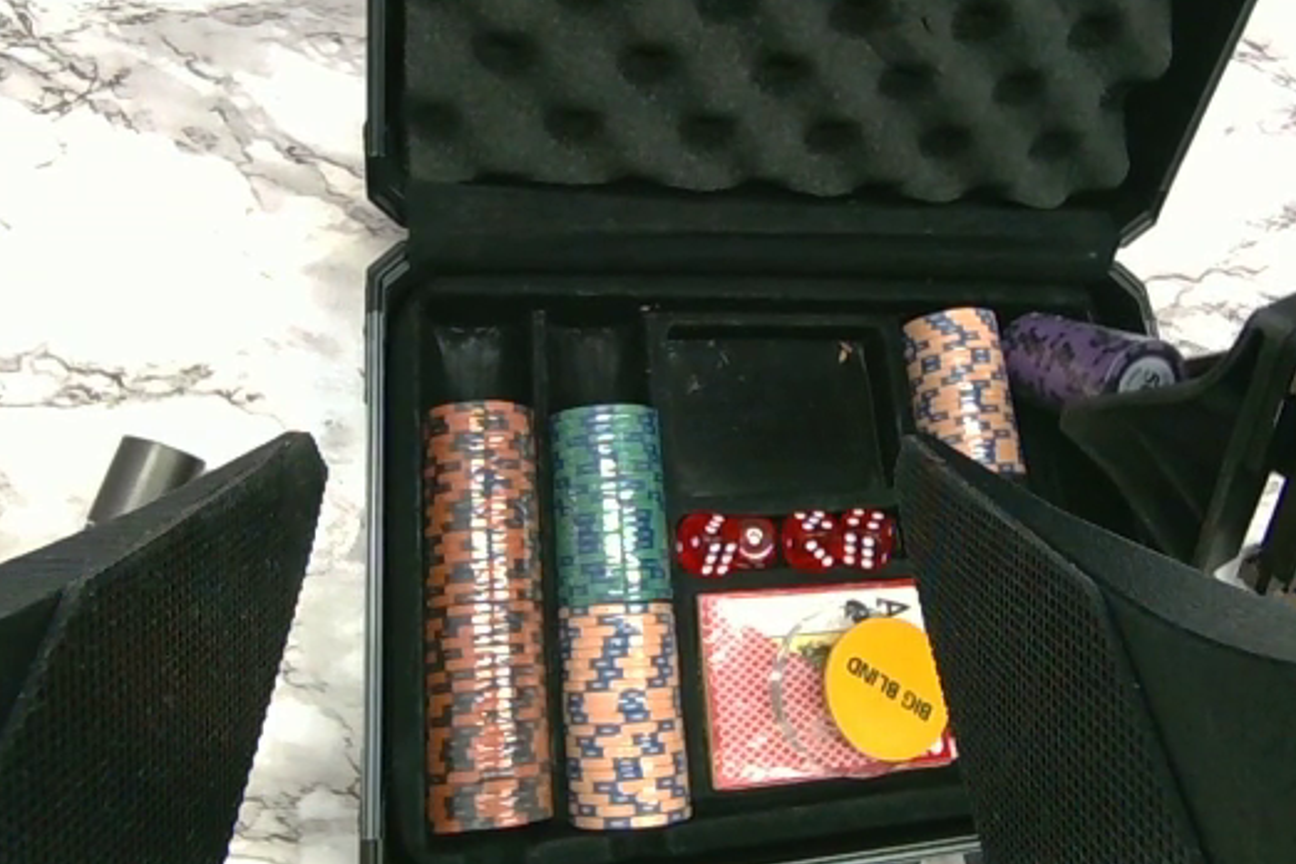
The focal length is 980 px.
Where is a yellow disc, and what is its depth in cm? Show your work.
Position in the image: (882, 686)
Edge pixels: (865, 622), (900, 762)
Span in pixels = √((900 - 865)² + (762 - 622)²) = 144 px
Real span ≈ 4.7 cm
Depth = focal length · real span / span in pixels = 980 · 4.7 / 144 = 32.0 cm
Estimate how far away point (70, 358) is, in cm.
34.5
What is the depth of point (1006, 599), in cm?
10.4
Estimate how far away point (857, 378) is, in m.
0.41
